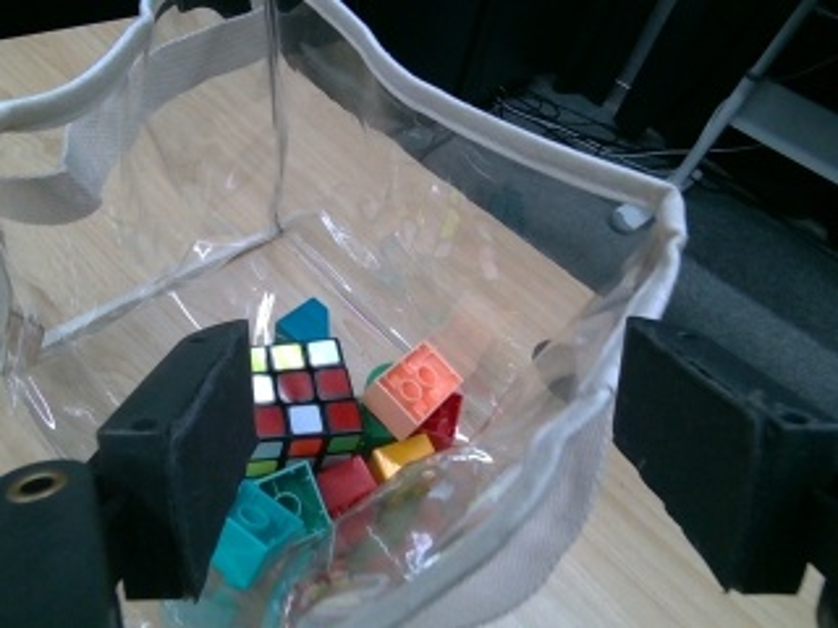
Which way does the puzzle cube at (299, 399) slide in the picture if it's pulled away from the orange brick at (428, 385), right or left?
Left
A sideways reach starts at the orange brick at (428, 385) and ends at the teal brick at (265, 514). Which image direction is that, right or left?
Left
